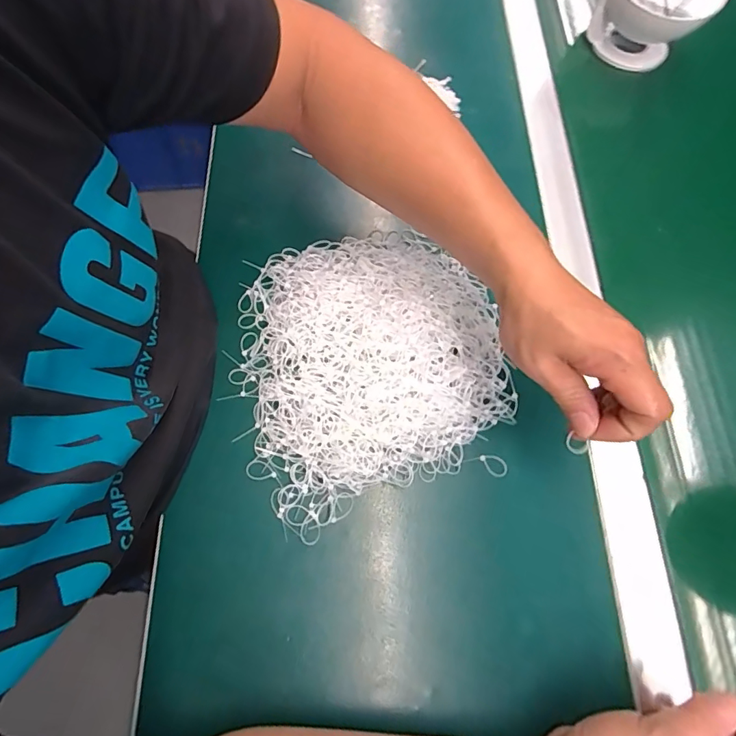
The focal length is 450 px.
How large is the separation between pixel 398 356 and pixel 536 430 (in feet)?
0.45

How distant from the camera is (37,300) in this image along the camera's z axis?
0.20 meters

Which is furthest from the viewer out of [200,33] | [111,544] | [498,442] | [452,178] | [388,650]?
[498,442]

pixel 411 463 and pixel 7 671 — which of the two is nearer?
pixel 7 671

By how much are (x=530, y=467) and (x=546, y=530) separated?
4.9 cm

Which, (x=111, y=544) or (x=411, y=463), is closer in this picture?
(x=111, y=544)

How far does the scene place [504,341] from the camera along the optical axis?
0.32 m

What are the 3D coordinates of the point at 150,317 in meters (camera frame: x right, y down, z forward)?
(-0.148, -0.035, 0.297)

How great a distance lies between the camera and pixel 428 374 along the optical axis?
0.38 metres

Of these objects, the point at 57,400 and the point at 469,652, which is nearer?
the point at 57,400

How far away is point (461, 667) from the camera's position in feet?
1.11

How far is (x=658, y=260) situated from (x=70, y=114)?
2.669 feet

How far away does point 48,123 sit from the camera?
187mm

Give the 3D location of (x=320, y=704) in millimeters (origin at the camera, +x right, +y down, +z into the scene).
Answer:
(-33, 223, 314)

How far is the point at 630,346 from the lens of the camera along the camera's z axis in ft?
0.93

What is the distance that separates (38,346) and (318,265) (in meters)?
0.24

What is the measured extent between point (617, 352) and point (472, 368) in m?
0.12

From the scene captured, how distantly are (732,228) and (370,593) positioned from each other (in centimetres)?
71.3

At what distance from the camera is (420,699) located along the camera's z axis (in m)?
0.33

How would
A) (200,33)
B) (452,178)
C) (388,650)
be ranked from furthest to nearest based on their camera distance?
(388,650) → (452,178) → (200,33)

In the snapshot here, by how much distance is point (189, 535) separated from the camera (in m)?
0.34

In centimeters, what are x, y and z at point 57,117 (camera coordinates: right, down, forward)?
(-14.1, -11.4, 18.9)

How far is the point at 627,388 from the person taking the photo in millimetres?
285
